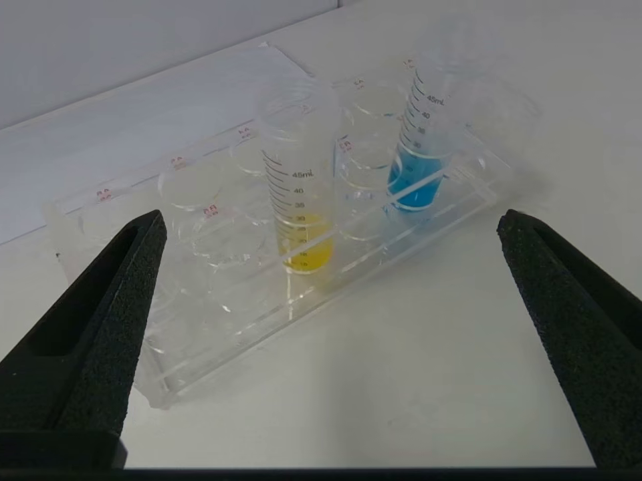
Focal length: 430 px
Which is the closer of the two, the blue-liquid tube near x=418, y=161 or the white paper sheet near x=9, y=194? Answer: blue-liquid tube
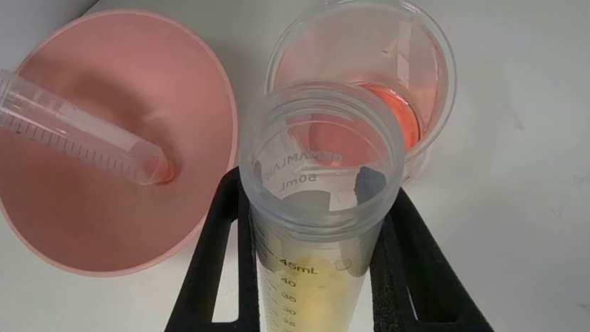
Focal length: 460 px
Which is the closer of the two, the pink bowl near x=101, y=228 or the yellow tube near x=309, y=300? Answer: yellow tube
